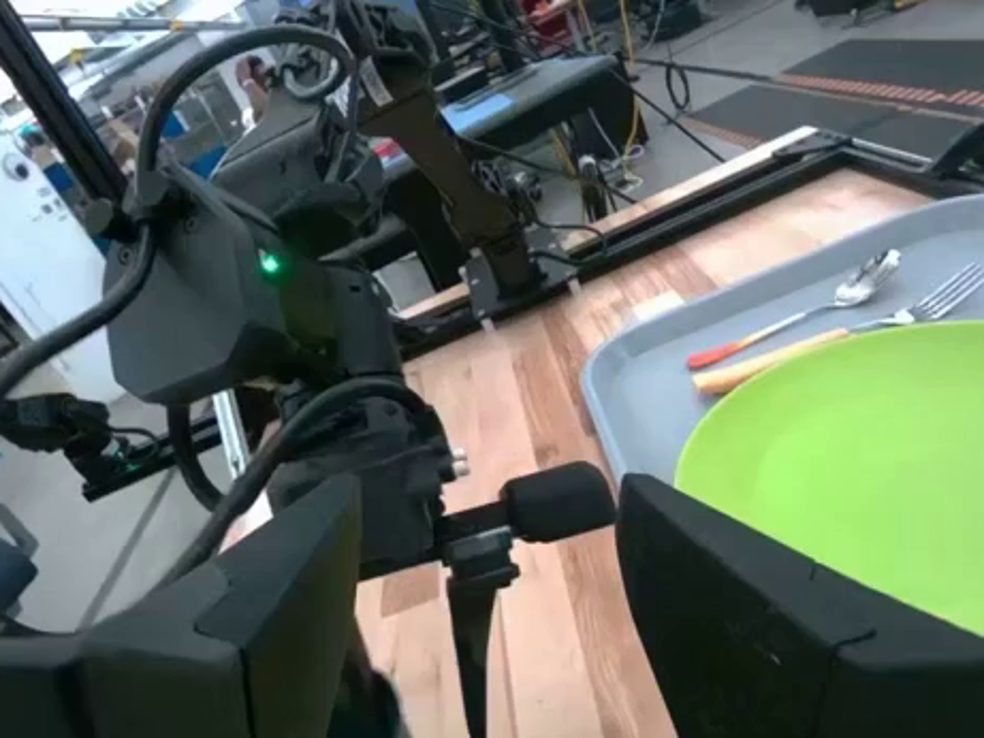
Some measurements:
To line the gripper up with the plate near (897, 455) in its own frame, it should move 0.267 metres right and 0.123 metres down.
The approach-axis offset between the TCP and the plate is 0.270 metres.
